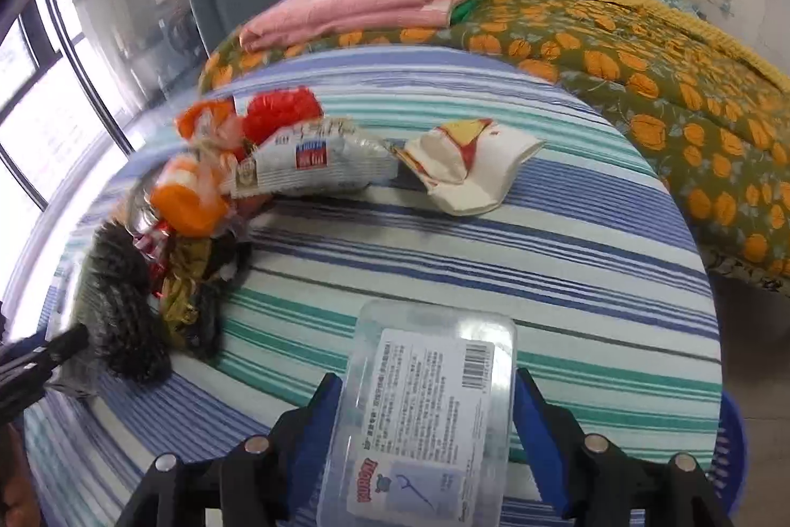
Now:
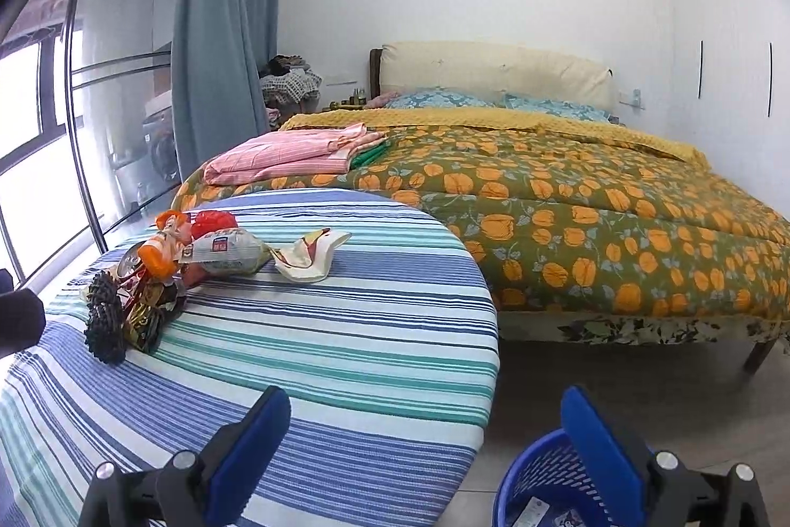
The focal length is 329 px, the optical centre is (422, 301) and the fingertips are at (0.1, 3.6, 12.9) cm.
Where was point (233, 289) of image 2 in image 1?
[333, 219]
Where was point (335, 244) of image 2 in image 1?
[522, 157]
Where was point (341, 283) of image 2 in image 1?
[525, 219]
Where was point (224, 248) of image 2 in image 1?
[320, 160]
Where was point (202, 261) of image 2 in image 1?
[279, 187]
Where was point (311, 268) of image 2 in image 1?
[468, 185]
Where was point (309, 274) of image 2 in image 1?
[474, 200]
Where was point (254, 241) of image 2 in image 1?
[378, 145]
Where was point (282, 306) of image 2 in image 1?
[442, 263]
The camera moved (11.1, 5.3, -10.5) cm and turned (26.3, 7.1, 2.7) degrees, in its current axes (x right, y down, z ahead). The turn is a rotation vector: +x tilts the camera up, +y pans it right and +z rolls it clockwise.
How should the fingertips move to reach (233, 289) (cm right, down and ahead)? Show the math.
Same point in image 1: (333, 219)
Lens distortion: large, but it has little effect on this depth
Corrected for the turn = (333, 219) rotated by (-26.3, -7.1, -2.7) degrees = (287, 378)
Disparity in y = 378 - 289 = 89 px
Pixels from centre = 378 - 301 = 77 px
Depth = (focal length · move down - pixels from centre · move ahead) / disparity = (329 · 5.3 - 77 · (-10.5)) / 89 = (1743.7 - (-808.5)) / 89 = 2552.2 / 89 = 28.7 cm
Right of the camera ≈ -18.7 cm
Down from the camera ≈ -1.2 cm
Offset = (right, down, depth) - fingertips = (-18.7, -1.2, 28.7) - (0.1, 3.6, 12.9) = (-18.8, -4.8, 15.8) cm
Between the fingers? no
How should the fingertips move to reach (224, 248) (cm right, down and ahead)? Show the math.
Same point in image 1: (320, 160)
Lens distortion: large, but it has little effect on this depth
Corrected for the turn = (320, 160) rotated by (-26.3, -7.1, -2.7) degrees = (280, 322)
Disparity in y = 322 - 248 = 74 px
Pixels from centre = 322 - 301 = 21 px
Depth = (focal length · move down - pixels from centre · move ahead) / disparity = (329 · 5.3 - 21 · (-10.5)) / 74 = (1743.7 - (-220.5)) / 74 = 1964.2 / 74 = 26.5 cm
Right of the camera ≈ -18.6 cm
Down from the camera ≈ -5.0 cm
Offset = (right, down, depth) - fingertips = (-18.6, -5.0, 26.5) - (0.1, 3.6, 12.9) = (-18.7, -8.6, 13.6) cm
Between the fingers? no
